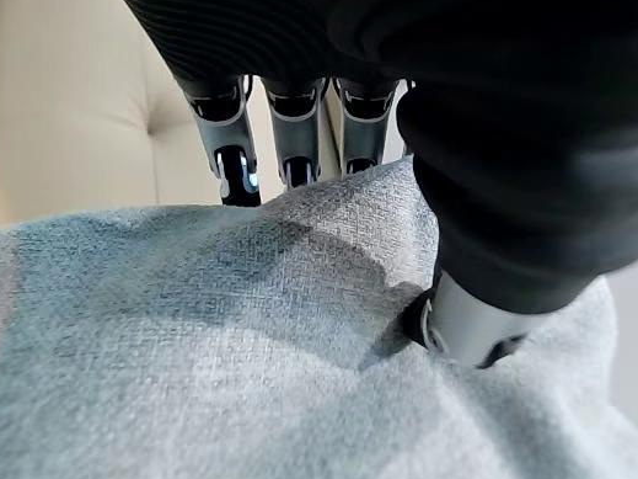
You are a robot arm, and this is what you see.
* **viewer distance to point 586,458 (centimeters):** 10
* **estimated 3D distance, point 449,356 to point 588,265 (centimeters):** 5
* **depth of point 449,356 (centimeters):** 9
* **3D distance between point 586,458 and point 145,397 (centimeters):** 12
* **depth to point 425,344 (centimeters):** 10
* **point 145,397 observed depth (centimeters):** 9
